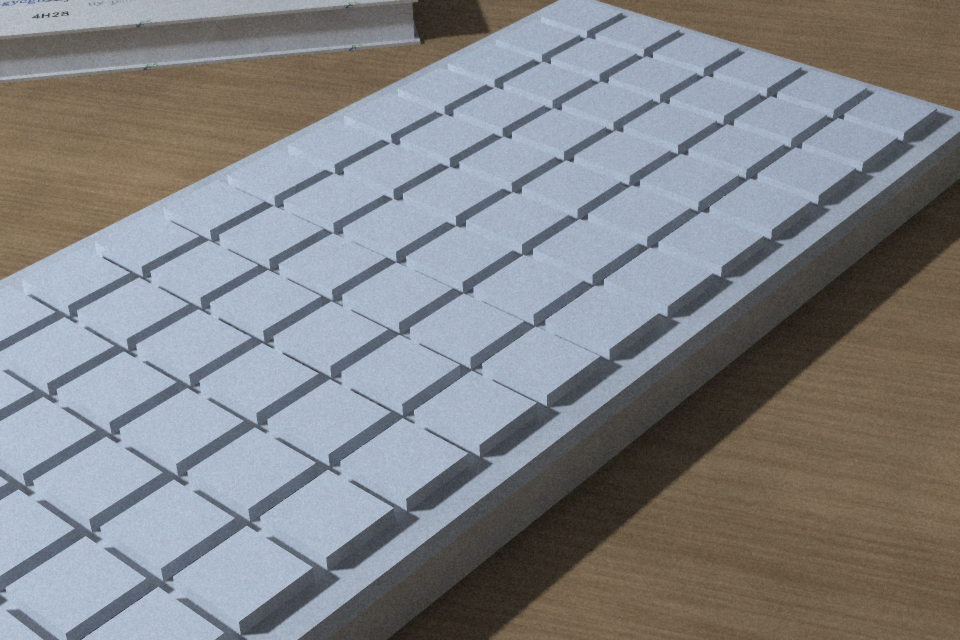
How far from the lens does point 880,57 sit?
1.481 ft

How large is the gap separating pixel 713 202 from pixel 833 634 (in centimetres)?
12.1

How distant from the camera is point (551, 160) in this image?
14.65 inches

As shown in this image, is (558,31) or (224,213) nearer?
(224,213)

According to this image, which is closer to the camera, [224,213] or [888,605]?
[888,605]

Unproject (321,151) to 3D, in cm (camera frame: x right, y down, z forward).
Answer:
(-3.7, -4.0, 37.8)

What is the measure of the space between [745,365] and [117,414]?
12.7cm

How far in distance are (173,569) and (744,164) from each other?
170mm

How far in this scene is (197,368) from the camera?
0.307m

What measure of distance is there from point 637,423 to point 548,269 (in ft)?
0.140

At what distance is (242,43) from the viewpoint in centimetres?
46.1

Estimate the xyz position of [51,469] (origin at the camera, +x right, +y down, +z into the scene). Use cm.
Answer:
(-7.7, 2.7, 28.7)

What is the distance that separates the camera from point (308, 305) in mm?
324

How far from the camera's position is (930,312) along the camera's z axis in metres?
0.345

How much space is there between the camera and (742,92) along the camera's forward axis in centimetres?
39.8

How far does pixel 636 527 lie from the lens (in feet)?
0.955

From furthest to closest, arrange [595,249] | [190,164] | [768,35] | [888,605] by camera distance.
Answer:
[768,35] > [190,164] > [595,249] > [888,605]
